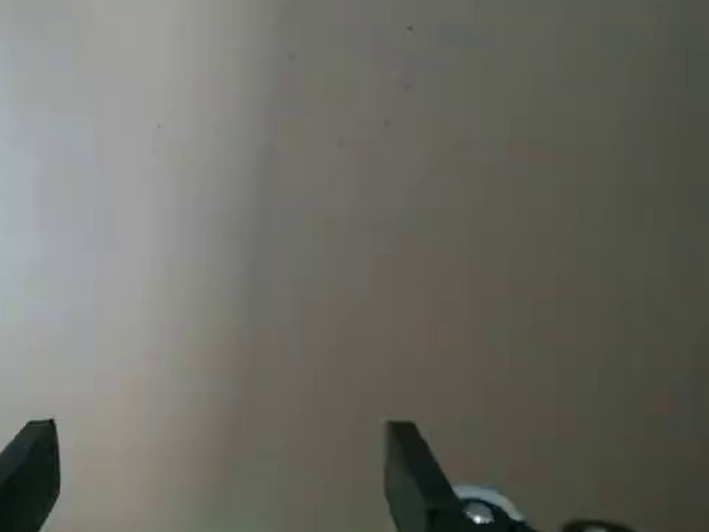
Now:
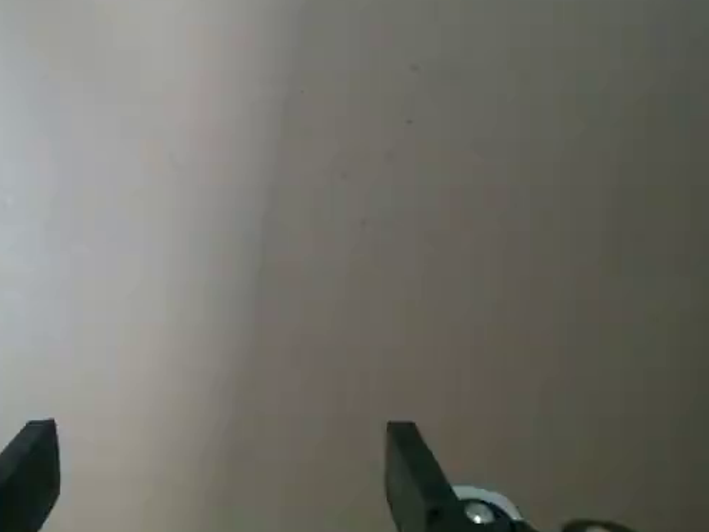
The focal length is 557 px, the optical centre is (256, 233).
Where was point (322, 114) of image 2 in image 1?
[315, 84]
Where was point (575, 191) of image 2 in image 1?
[582, 159]
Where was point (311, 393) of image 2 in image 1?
[310, 373]
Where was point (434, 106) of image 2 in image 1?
[433, 73]
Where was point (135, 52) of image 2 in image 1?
[118, 25]
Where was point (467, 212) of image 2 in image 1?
[469, 184]
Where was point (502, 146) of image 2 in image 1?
[505, 114]
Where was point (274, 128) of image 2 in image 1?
[265, 101]
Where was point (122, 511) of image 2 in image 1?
[124, 492]
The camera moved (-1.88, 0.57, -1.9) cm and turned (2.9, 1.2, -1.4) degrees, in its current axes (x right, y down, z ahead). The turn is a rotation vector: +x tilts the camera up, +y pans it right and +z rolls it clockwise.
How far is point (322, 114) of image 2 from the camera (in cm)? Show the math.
Same point in image 1: (315, 84)
Lens distortion: small
Corrected for the turn = (315, 84) rotated by (-2.9, -1.2, 1.4) degrees = (306, 115)
Shift in x = 306 - 322 = -16 px
Pixels from centre = 306 - 256 = 50 px
Depth = (focal length * move right - pixels from centre * move ahead) / shift = (557 * (-1.88) - 50 * (-1.9)) / (-16) = (-1047.16 - (-95)) / (-16) = -952.16 / (-16) = 59.5 cm
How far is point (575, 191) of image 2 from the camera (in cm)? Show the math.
Same point in image 1: (582, 159)
Lens distortion: small
Corrected for the turn = (582, 159) rotated by (-2.9, -1.2, 1.4) degrees = (566, 196)
Shift in x = 566 - 575 = -9 px, too small to triangulate
Estimated depth ~ 60.0 cm
